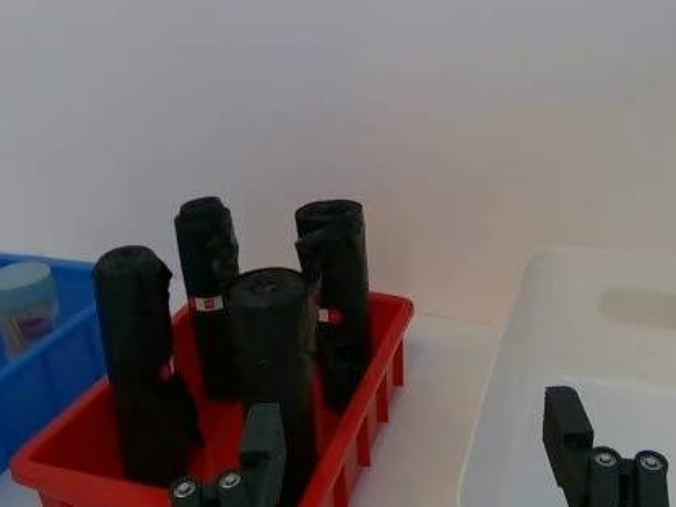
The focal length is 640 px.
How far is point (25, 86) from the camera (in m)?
0.660
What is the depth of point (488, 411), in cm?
34.0
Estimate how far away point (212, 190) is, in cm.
64.5
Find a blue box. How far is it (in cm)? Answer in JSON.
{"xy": [5, 400], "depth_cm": 42.8}
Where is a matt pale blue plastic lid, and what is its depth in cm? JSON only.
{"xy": [17, 286], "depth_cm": 50.8}
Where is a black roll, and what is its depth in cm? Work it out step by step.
Position in the image: (158, 421)
Endpoints: (108, 372), (172, 361)
Size in the image = sqrt((172 - 108)**2 + (372 - 361)**2) = 65 px
True size ~ 3.7 cm
Distance from the camera = focal length * true size / size in the image = 640 * 3.7 / 65 = 36.4 cm
